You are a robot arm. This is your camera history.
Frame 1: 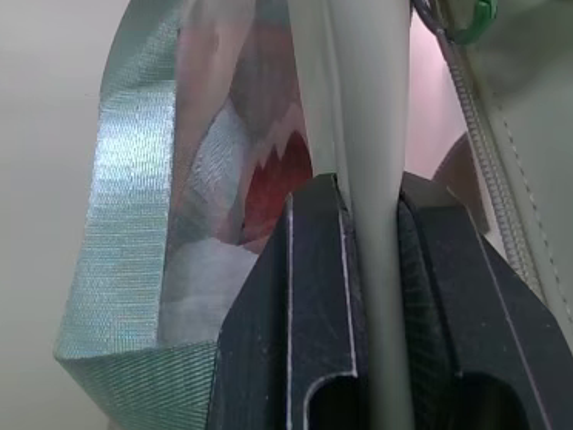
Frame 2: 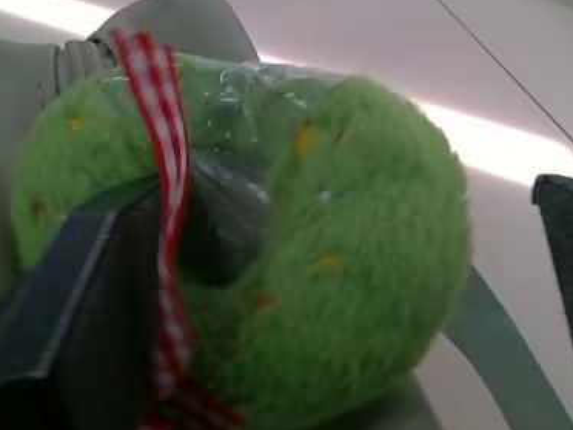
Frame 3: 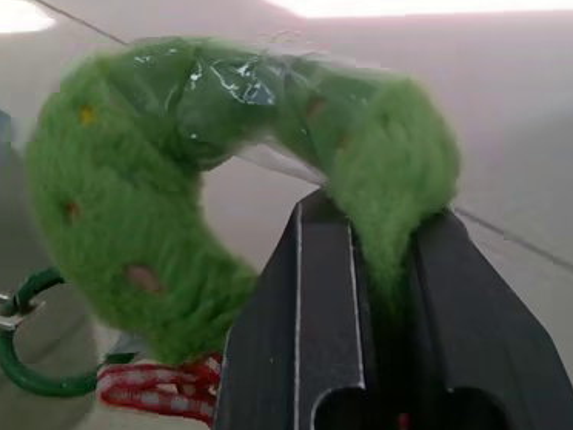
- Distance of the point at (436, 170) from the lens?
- 8 cm
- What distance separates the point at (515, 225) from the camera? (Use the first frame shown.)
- 11 cm
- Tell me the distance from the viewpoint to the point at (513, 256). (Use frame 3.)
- 27 cm
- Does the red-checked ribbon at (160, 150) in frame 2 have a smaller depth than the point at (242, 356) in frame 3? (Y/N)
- N
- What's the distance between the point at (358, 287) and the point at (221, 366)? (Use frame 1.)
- 2 cm
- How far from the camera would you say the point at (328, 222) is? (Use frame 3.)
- 8 cm
